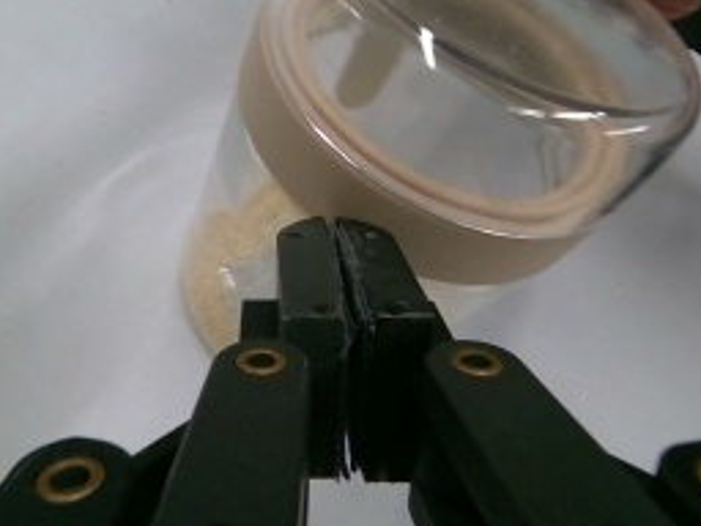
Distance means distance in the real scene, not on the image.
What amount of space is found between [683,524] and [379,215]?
70 mm

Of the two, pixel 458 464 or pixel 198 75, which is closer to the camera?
pixel 458 464

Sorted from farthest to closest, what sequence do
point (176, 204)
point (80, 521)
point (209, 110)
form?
point (209, 110) > point (176, 204) > point (80, 521)

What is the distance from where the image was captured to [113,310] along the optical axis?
0.165 m

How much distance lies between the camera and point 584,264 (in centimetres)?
25.1

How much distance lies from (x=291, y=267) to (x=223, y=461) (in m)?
0.043

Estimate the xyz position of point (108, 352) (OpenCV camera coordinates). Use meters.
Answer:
(-0.068, 0.025, 0.159)

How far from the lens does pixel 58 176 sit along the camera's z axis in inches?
7.04

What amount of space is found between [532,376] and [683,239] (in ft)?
0.799

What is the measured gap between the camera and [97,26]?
0.216 meters

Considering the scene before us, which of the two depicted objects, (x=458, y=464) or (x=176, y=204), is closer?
(x=458, y=464)

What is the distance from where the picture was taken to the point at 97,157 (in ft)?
0.616

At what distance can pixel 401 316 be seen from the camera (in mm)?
83

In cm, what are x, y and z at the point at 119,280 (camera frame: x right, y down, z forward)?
(-6.9, 0.5, 17.0)

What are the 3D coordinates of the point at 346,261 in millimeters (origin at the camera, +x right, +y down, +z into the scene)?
(-1, 0, 101)

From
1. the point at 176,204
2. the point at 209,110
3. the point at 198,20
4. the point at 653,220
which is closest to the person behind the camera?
the point at 176,204

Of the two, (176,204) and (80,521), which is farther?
(176,204)

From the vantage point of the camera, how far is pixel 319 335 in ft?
0.268

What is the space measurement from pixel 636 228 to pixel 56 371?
9.44 inches

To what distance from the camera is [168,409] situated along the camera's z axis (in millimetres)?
158

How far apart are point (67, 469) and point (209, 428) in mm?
15

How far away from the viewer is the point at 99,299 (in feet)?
0.541

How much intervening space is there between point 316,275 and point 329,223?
0.030m
